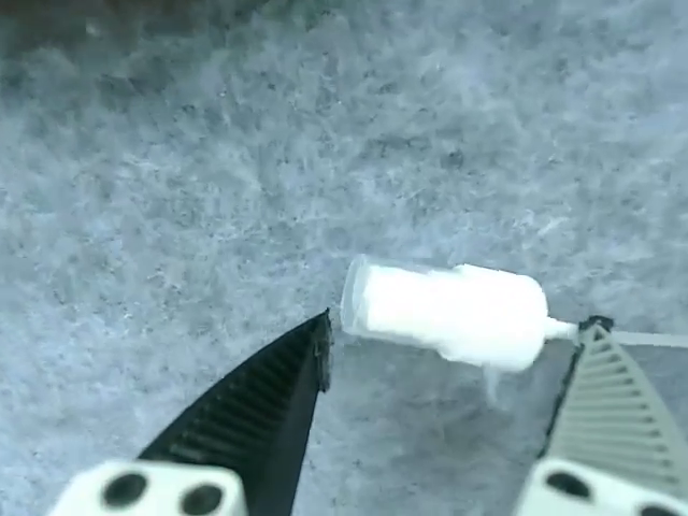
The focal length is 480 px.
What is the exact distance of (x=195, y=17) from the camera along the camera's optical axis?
0.098m

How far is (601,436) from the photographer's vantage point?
0.083 metres

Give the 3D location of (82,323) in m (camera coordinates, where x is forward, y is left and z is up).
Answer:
(0.139, 0.075, -0.019)

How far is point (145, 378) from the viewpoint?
0.147 meters

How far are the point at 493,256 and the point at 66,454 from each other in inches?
6.18

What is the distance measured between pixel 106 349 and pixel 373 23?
11.5 cm

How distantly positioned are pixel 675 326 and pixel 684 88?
0.058 m

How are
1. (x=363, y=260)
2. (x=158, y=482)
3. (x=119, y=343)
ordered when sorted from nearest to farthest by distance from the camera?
(x=158, y=482), (x=363, y=260), (x=119, y=343)

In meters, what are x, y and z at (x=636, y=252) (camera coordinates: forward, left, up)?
(0.113, -0.068, 0.001)

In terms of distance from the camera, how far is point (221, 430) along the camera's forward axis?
0.091 meters

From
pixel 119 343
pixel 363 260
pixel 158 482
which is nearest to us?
pixel 158 482

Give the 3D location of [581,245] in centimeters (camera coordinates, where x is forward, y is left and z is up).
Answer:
(11.3, -5.5, 0.3)

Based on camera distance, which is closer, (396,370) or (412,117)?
(412,117)

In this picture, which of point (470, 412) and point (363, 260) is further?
point (470, 412)

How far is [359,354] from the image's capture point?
0.135 meters

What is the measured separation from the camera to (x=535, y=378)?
0.133m

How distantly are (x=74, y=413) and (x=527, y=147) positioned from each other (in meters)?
0.155

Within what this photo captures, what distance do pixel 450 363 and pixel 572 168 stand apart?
0.196 ft

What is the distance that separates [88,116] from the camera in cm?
11.0

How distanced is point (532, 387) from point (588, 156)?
6.6 cm

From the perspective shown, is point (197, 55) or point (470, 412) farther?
point (470, 412)

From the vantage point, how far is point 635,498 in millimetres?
68

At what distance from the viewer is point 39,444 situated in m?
0.167
